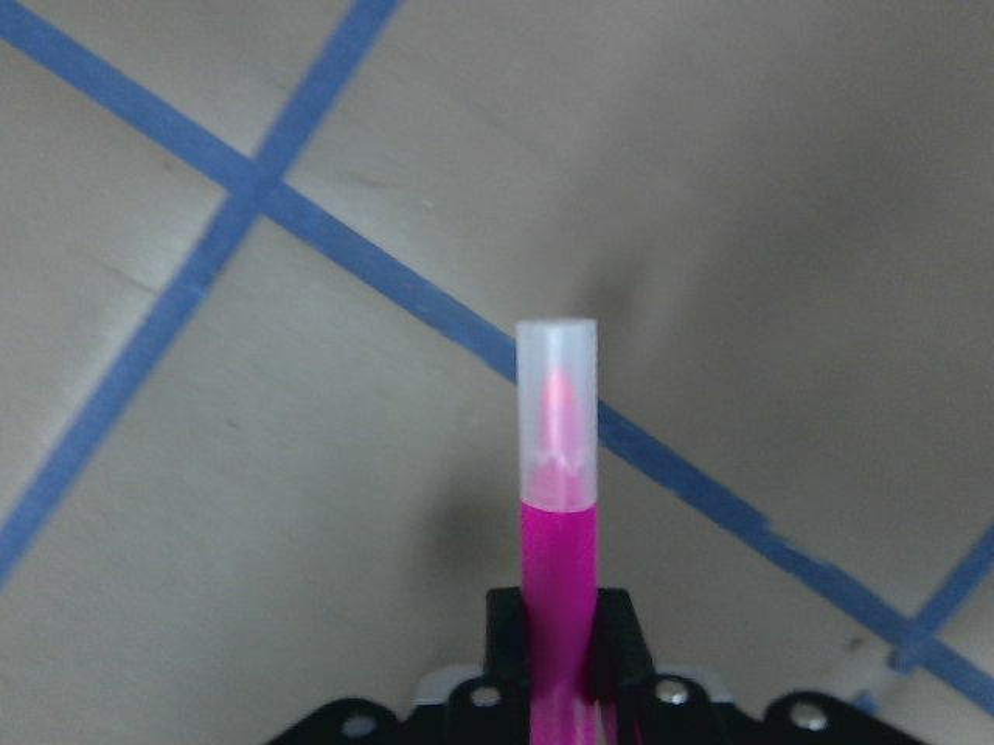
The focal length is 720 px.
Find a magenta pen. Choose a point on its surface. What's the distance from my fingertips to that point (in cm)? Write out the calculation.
Where the fingertips would meet: pixel (557, 633), depth ~ 16.0 cm
Magenta pen: pixel (556, 349), depth ~ 14.5 cm
Forward = object depth - fingertip depth = 14.5 - 16.0 = -1.5 cm
Right of the fingertips ~ -0.1 cm
Down from the fingertips ~ -6.3 cm
Distance = sqrt(forward**2 + right**2 + down**2) = sqrt((-1.5)**2 + (-0.1)**2 + (-6.3)**2) = 6.5 cm
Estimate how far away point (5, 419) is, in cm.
21.0
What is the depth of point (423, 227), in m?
0.208
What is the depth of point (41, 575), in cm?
21.8
